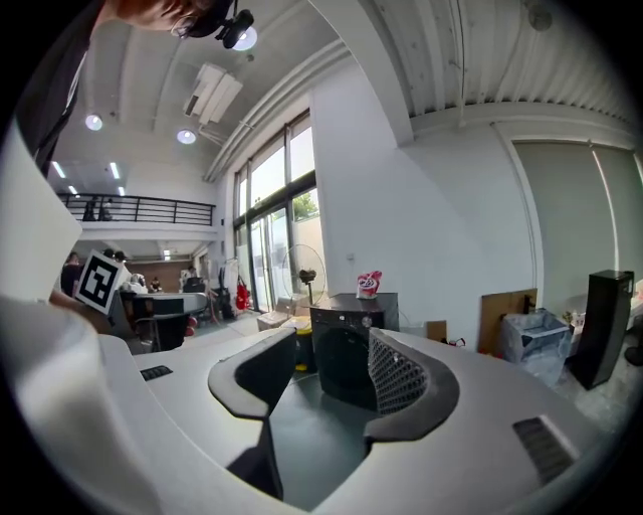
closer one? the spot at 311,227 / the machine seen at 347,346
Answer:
The machine seen at 347,346.
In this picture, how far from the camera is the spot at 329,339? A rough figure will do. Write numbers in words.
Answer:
One hundred four centimetres.
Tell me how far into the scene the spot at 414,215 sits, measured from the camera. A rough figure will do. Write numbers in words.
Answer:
One hundred thirty-eight centimetres.
